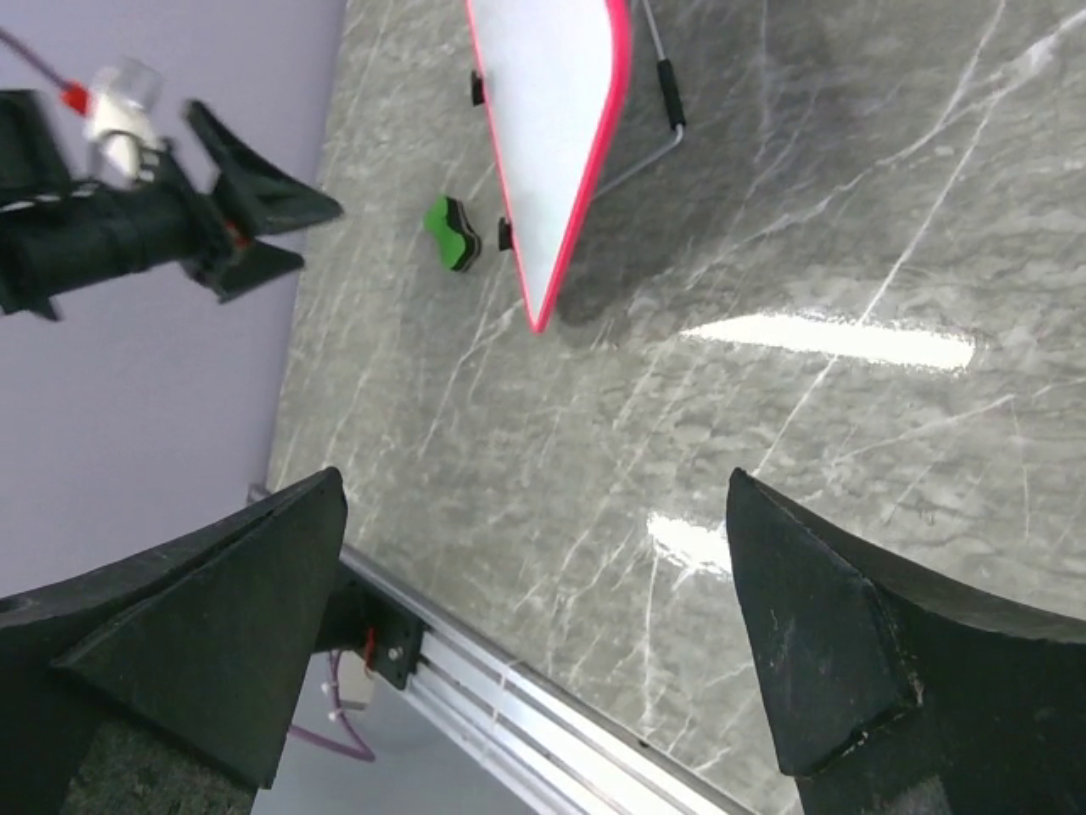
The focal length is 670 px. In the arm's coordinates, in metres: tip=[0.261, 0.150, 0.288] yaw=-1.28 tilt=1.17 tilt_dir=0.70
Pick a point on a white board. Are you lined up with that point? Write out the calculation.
White board: pixel (555, 55)
Spot straight below the gripper: (911, 488)
Gap right in the picture ≈ -0.111 m
Gap up in the picture ≈ 0.222 m
Picture right, in the arm's axes = (cos(yaw), sin(yaw)) = (cos(-1.28), sin(-1.28)) = (0.287, -0.958)
Picture up, in the arm's axes = (-sin(yaw), cos(yaw)) = (0.958, 0.287)
Move = gap right × picture right + gap up × picture up = -0.111 × (0.287, -0.958) + 0.222 × (0.958, 0.287) = (0.181, 0.170) m
Goal = tip + move = (0.261, 0.150) + (0.181, 0.170) = (0.442, 0.320) m
Distance to move = √(0.181² + 0.170²) = 0.248 m
Lined up (within 0.02 m)? 0.248 ≥ 0.02, so no
